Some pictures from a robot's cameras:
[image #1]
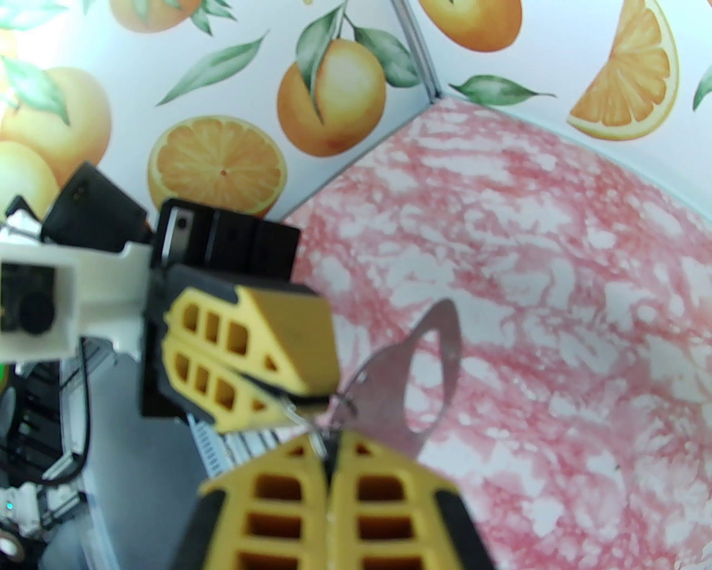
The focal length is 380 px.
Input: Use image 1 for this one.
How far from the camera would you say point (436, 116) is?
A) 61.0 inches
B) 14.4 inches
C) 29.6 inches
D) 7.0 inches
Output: C
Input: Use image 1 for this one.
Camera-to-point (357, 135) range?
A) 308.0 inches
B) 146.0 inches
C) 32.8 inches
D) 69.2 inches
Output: C
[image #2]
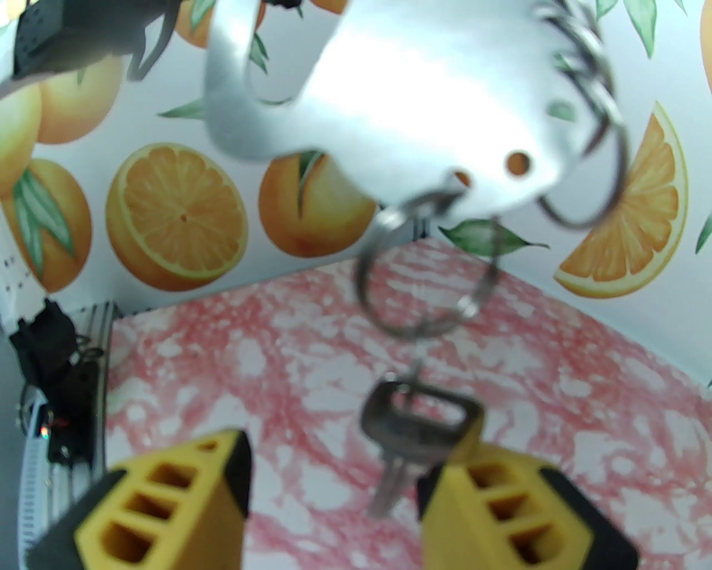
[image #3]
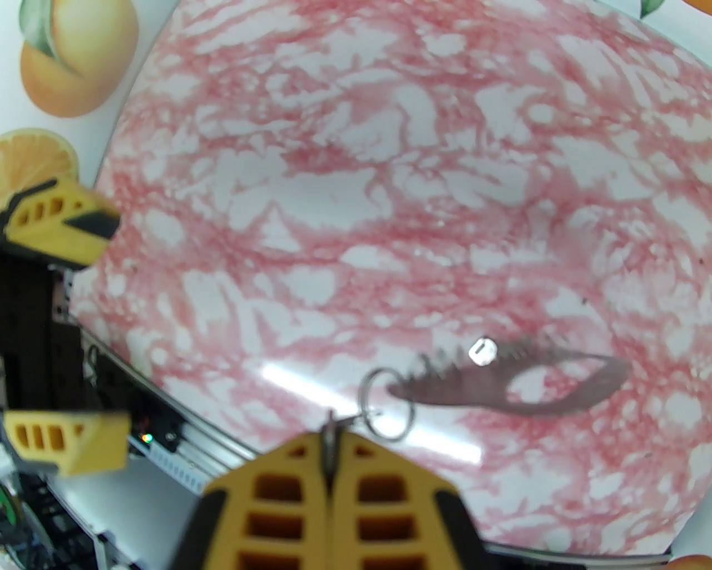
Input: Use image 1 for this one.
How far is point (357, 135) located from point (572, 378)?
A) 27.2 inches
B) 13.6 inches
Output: A
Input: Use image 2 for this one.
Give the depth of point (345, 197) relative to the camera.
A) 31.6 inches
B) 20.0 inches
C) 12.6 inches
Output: A
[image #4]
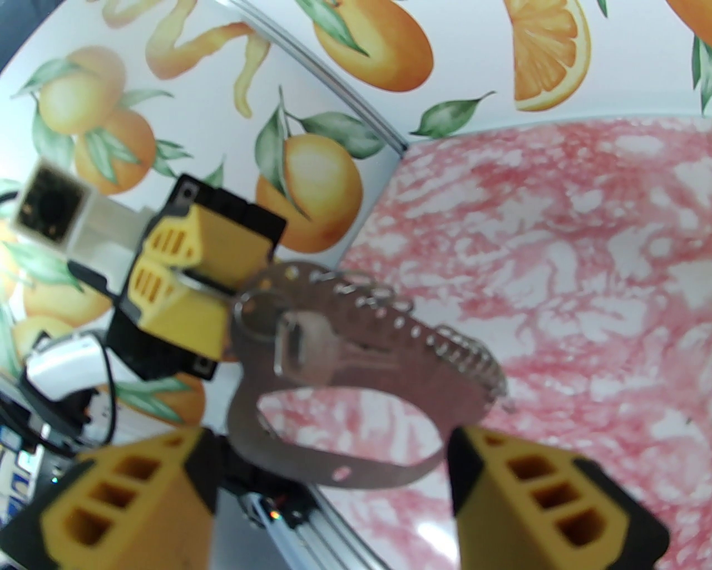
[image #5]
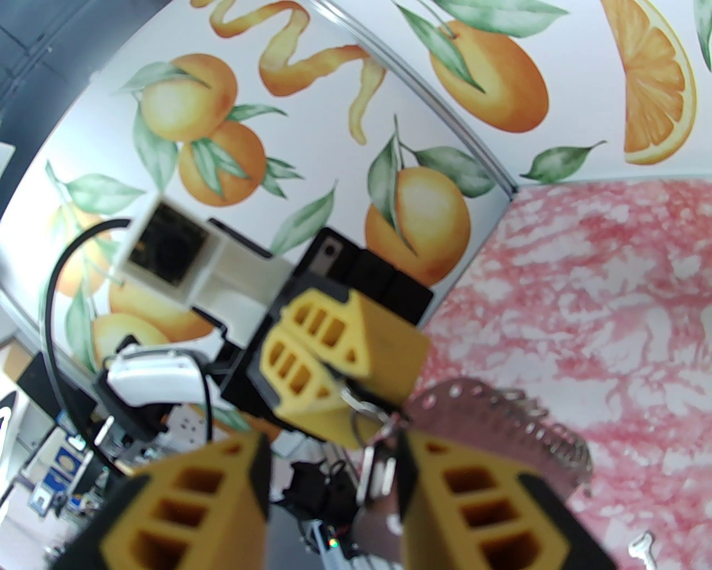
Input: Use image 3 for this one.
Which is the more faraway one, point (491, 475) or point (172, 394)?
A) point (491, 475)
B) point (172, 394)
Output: B
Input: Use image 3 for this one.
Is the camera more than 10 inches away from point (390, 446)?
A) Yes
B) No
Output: A
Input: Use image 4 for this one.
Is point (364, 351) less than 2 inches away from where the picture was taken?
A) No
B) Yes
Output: A
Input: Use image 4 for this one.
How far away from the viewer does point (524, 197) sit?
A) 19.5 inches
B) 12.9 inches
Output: A
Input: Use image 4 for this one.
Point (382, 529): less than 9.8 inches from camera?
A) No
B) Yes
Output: A
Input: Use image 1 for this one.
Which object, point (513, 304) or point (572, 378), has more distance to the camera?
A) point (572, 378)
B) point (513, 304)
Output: B
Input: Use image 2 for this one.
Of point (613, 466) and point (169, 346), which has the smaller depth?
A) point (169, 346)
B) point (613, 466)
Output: B
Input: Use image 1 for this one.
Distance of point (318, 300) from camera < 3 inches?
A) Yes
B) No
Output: B
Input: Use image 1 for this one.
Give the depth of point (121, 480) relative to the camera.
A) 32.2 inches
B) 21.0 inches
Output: B
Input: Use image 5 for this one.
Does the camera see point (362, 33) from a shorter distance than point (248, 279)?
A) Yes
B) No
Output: B
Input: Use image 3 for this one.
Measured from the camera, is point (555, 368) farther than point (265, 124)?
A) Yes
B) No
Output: B
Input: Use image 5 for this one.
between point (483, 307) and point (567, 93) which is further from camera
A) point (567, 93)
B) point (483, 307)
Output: B
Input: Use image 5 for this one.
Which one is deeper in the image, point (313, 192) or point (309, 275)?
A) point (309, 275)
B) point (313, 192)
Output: B
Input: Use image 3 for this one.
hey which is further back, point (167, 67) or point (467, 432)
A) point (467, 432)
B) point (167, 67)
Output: B
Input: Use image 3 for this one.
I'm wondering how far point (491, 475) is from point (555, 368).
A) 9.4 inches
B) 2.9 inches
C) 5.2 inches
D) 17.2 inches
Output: C
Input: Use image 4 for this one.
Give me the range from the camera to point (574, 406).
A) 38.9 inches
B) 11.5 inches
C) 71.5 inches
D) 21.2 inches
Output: B
